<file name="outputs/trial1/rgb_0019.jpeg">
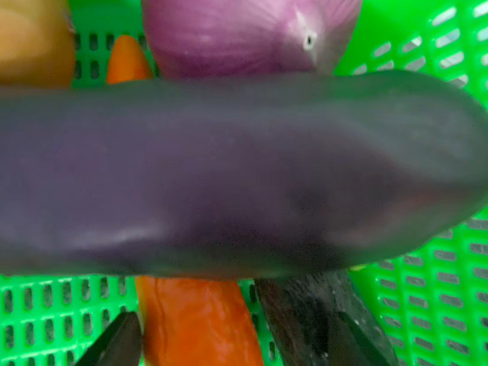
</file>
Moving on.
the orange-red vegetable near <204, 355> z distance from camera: 8.7cm
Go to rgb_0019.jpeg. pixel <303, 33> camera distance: 7.4cm
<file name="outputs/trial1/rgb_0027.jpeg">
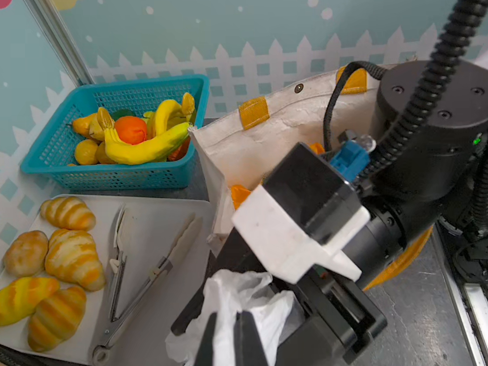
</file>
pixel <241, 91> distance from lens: 72.2cm
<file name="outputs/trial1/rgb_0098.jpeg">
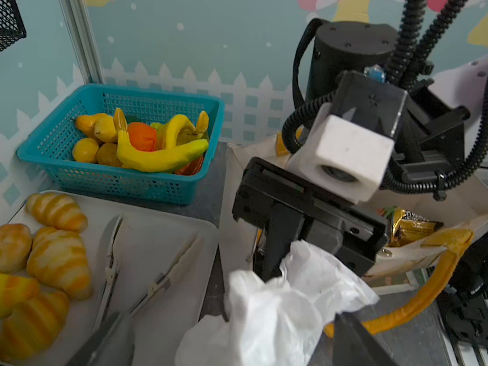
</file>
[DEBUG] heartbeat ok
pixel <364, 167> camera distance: 12.7cm
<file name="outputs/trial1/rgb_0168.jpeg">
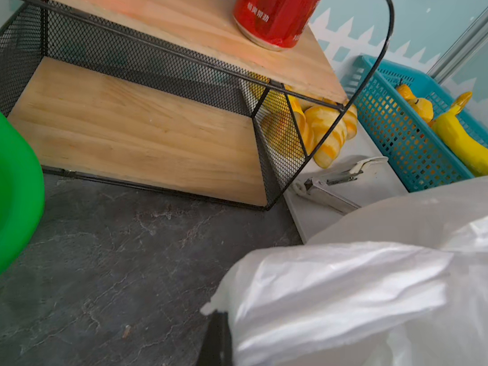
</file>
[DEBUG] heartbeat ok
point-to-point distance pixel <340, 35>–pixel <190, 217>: 45.5cm
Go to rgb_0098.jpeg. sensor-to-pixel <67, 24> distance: 60.2cm
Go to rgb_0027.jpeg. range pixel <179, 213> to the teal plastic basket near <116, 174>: 14.0cm
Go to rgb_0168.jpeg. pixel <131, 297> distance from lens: 25.8cm
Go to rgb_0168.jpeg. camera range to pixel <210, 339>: 8.2cm
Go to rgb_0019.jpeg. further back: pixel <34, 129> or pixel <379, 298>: pixel <379, 298>
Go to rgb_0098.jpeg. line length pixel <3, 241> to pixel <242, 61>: 53.4cm
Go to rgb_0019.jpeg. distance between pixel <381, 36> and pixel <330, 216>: 9.1cm
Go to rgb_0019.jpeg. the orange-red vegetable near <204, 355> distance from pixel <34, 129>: 7.0cm
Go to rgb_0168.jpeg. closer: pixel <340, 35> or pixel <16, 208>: pixel <16, 208>
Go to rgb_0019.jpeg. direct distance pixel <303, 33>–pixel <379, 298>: 11.1cm
